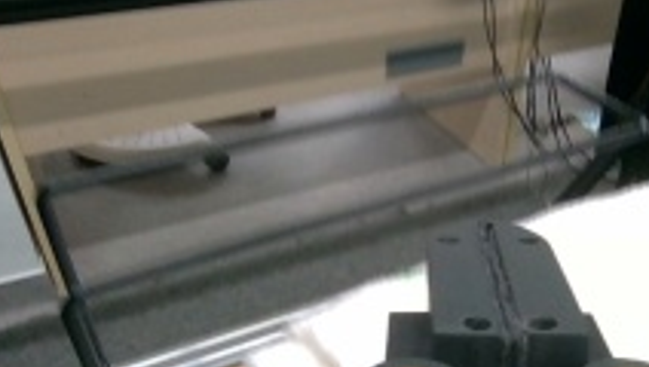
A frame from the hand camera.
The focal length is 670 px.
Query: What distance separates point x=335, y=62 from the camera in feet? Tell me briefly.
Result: It's 5.0 feet away.
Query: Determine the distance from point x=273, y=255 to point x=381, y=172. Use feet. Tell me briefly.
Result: ~1.4 feet
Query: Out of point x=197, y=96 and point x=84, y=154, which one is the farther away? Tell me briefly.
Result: It's point x=84, y=154.
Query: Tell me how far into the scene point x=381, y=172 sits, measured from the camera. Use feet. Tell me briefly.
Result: Depth: 6.1 feet.
